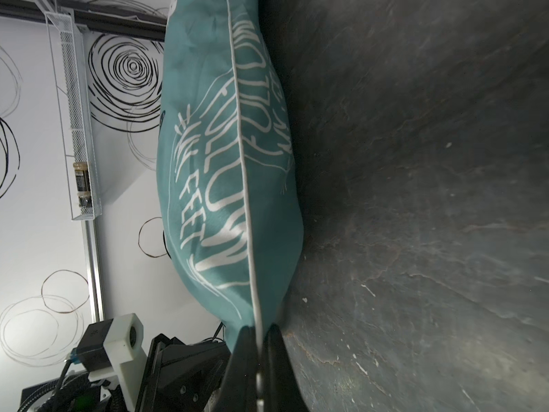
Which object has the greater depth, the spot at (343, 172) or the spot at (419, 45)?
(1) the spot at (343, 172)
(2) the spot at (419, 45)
(1) the spot at (343, 172)

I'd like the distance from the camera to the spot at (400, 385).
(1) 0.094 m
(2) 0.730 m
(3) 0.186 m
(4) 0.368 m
(3) 0.186 m

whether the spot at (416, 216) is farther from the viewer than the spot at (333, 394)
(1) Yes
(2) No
(2) No

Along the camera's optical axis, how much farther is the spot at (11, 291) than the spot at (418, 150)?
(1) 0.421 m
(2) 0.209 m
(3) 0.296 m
(1) 0.421 m

